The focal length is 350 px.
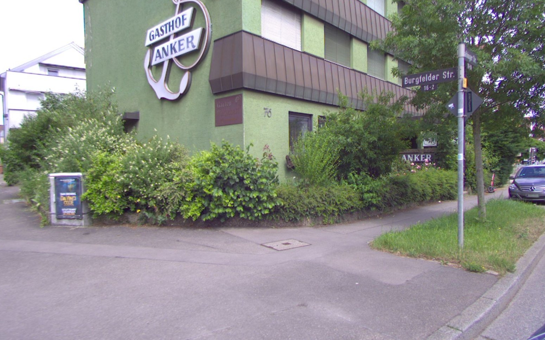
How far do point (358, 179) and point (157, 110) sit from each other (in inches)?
303

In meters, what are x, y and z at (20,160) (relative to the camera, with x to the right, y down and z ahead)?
(-9.06, -0.32, 12.16)

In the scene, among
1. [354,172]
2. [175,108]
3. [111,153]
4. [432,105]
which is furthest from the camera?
[175,108]

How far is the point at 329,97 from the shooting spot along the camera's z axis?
42.1 ft

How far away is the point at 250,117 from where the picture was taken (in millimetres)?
9945

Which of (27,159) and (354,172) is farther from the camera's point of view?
(27,159)

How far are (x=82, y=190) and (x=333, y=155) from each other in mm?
6316

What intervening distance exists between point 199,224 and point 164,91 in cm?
631

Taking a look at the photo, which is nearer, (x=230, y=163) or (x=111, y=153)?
(x=230, y=163)

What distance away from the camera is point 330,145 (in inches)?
370

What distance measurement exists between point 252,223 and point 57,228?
13.7 ft

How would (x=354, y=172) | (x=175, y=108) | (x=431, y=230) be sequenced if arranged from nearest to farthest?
(x=431, y=230)
(x=354, y=172)
(x=175, y=108)

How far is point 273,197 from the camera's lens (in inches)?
301

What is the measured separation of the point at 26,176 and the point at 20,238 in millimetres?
5141

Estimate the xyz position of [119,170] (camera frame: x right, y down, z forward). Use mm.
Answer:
(-3343, 9, 7494)

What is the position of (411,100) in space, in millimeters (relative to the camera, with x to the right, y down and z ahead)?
(3580, -1722, 9240)

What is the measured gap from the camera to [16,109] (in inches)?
867

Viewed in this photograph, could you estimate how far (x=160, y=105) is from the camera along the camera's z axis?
41.4 ft

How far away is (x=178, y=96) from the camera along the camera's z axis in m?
11.7

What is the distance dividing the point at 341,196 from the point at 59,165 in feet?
21.5

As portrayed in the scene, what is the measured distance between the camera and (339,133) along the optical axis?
9.77m

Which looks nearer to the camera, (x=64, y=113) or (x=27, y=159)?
(x=64, y=113)

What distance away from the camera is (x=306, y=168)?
863 centimetres
